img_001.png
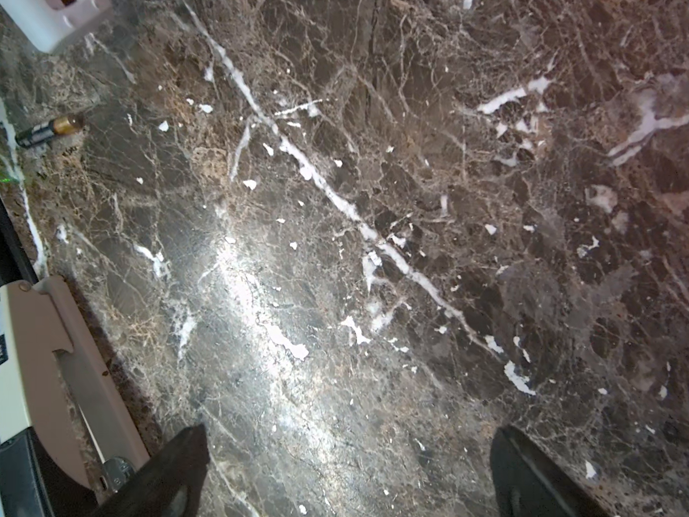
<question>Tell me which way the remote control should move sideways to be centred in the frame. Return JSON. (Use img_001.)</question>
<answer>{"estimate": "right"}</answer>
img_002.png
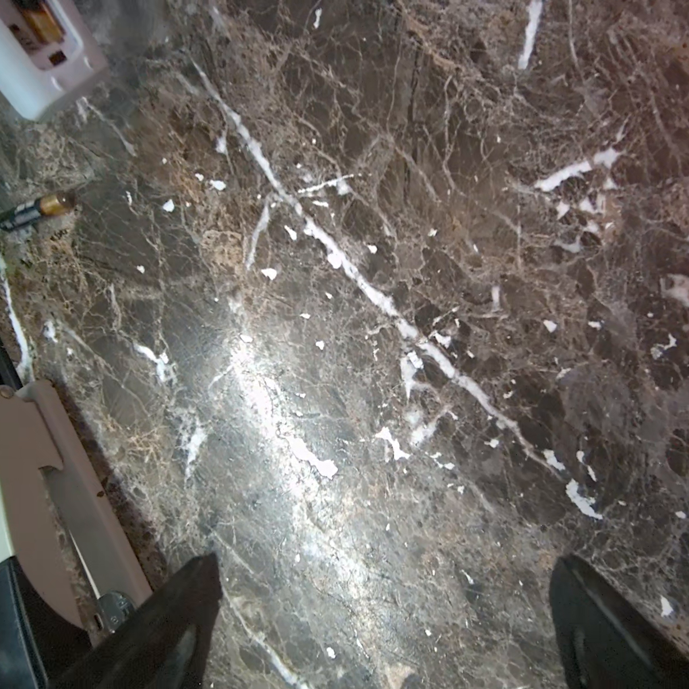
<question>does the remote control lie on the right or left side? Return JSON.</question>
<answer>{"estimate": "left"}</answer>
